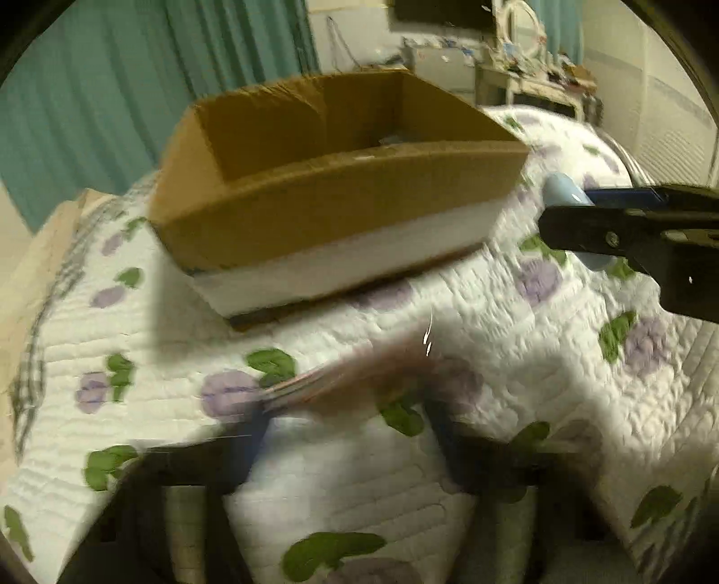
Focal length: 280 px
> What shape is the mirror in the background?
The mirror is oval.
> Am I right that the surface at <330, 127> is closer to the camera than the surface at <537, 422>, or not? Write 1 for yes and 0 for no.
0
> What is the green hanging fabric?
A curtain.
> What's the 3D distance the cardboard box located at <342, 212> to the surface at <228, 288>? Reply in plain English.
The real-world distance between the cardboard box located at <342, 212> and the surface at <228, 288> is approximately 72 mm.
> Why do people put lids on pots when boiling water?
A lid traps heat, so the water boils faster.
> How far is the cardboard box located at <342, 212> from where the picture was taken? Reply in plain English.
The camera's distance to the cardboard box located at <342, 212> comes out to 122 mm.
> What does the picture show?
A gripper's jaws hold a blurry, thin object above a patterned bed, with an open box and another gripper nearby.
